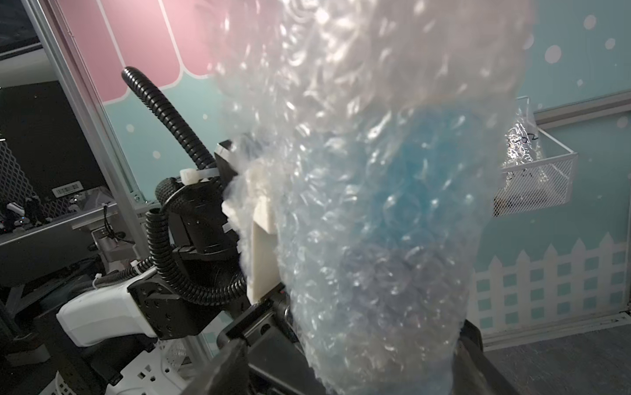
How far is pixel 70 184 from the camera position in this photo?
29.14 inches

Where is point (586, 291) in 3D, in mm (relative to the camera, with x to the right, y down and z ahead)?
(621, 201, 601)

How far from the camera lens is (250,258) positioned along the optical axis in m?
0.151

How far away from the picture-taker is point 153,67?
57.2cm

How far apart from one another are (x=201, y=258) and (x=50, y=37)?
58.4 centimetres

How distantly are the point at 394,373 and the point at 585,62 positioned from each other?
25.89 inches

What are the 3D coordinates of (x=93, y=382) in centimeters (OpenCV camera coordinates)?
(-26.0, 20.5, 38.7)

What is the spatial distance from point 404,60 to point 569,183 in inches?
19.73

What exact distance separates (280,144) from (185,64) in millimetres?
586

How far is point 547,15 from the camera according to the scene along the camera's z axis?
0.462 metres

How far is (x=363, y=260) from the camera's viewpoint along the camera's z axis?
72 mm

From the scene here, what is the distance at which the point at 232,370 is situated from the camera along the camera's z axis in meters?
0.082

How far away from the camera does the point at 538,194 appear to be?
409mm

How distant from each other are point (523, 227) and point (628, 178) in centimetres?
21.7

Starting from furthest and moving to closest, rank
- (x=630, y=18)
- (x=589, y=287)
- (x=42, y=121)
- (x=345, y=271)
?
1. (x=42, y=121)
2. (x=589, y=287)
3. (x=630, y=18)
4. (x=345, y=271)

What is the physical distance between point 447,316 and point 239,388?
0.062 meters

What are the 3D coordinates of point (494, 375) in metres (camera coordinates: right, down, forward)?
(0.045, 0.042, 0.069)

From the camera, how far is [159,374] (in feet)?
1.347

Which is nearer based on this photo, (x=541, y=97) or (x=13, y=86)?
(x=541, y=97)

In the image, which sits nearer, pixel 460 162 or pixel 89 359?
pixel 460 162

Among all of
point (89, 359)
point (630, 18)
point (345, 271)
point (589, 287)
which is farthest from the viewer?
point (589, 287)

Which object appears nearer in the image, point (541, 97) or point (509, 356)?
point (541, 97)

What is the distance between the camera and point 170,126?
0.181 metres
